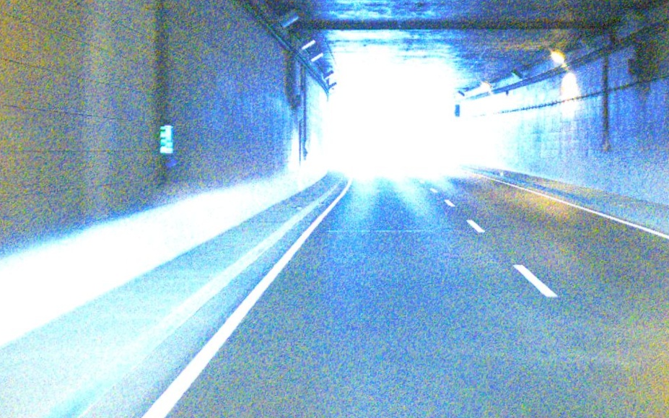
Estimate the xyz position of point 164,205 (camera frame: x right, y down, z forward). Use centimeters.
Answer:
(-200, -5, 1382)

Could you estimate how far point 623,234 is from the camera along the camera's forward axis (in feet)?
64.8

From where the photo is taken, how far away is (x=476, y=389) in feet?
24.6

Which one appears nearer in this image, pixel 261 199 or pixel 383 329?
pixel 383 329

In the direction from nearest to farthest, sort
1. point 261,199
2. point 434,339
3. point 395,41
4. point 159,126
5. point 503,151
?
point 434,339
point 159,126
point 261,199
point 395,41
point 503,151

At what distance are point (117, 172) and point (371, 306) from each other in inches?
108

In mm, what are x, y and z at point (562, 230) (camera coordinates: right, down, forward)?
(4106, 380, 20852)

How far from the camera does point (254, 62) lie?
23256 millimetres

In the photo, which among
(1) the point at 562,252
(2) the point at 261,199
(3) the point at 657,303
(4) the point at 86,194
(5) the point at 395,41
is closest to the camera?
(4) the point at 86,194

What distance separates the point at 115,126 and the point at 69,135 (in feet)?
5.48

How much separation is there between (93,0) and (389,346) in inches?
158

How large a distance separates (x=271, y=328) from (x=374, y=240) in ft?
30.1

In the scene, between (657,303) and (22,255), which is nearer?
(22,255)

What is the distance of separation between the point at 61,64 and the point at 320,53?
3052 cm

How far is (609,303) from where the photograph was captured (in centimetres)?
1138

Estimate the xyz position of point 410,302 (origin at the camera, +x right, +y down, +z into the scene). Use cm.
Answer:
(76, 89, 1166)

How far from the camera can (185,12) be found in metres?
15.2

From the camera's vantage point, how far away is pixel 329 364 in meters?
8.44

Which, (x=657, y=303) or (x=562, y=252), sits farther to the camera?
(x=562, y=252)

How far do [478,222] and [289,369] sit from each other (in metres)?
15.5

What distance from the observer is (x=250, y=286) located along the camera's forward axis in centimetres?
1299

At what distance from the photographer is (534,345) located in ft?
30.1

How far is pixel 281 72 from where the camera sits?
94.9ft
